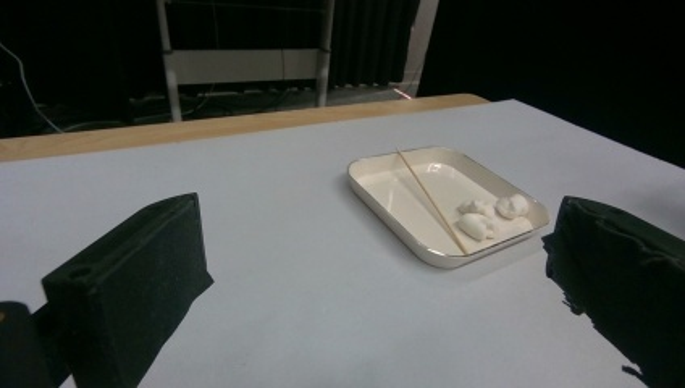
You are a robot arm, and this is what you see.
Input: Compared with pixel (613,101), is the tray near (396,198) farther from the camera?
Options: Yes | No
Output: No
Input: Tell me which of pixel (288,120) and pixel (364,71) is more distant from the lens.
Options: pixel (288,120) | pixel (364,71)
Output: pixel (364,71)
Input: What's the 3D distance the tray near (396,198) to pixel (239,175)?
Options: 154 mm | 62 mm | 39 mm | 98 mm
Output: 154 mm
